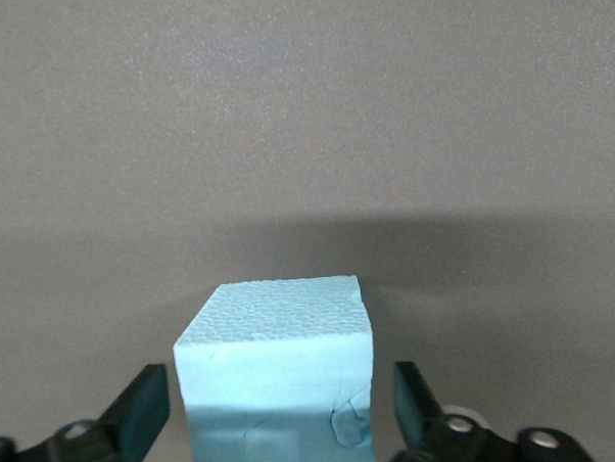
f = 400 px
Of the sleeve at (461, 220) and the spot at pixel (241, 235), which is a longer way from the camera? I don't see a sleeve.
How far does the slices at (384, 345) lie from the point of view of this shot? I don't see the slices anywhere in the frame.
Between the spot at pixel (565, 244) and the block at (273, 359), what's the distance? Around 12.5 cm
